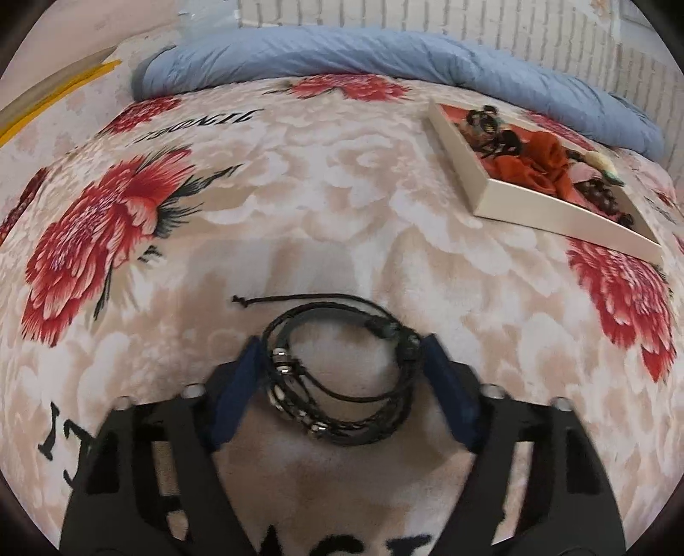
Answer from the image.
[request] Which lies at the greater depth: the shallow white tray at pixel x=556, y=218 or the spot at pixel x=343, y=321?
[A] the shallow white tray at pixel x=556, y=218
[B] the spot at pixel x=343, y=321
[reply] A
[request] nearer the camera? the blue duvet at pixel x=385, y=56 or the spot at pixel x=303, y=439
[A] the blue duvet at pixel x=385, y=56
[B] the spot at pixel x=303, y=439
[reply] B
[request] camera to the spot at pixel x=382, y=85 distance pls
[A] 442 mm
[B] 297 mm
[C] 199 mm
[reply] A
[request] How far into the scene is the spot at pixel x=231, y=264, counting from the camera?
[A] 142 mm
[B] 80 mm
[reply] A
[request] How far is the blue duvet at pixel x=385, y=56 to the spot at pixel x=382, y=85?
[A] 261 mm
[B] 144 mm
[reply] B
